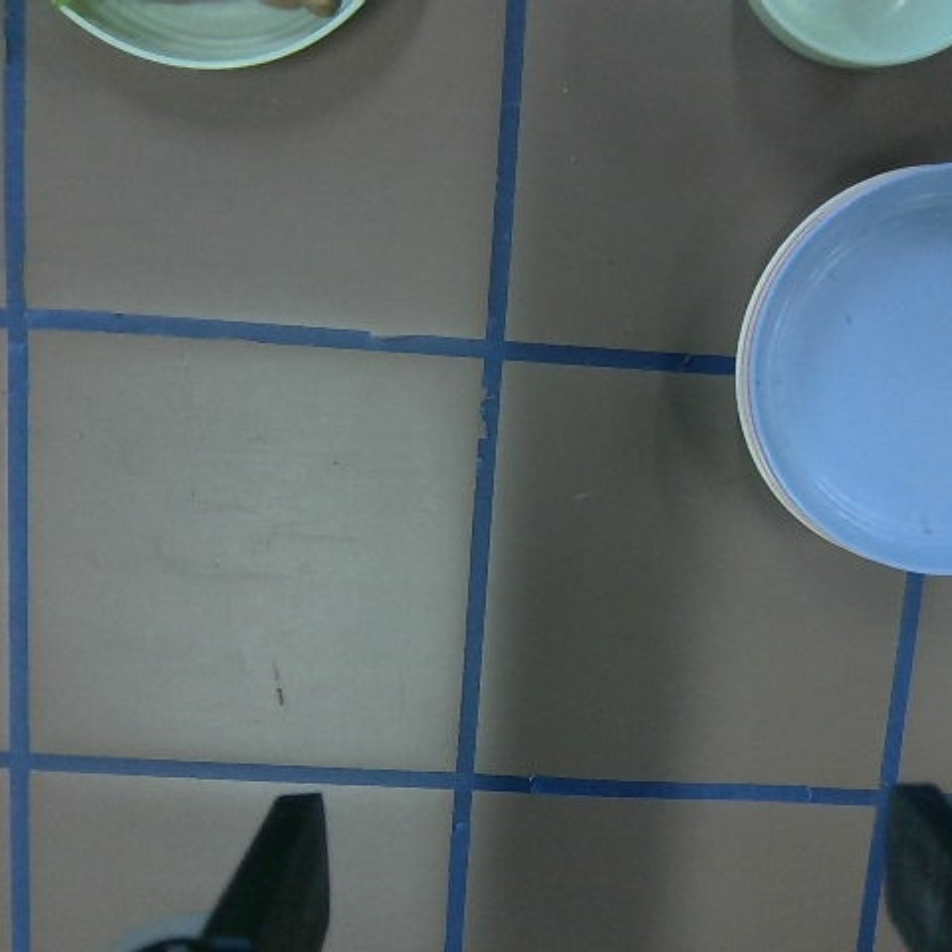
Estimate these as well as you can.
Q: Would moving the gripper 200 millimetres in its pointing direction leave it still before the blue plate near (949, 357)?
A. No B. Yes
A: B
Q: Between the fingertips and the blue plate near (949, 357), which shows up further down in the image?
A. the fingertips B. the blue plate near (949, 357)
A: A
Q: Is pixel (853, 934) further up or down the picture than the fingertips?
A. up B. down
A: B
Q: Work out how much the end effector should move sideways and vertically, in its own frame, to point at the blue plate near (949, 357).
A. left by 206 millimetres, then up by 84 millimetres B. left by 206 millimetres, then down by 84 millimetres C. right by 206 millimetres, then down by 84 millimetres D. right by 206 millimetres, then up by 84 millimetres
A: D
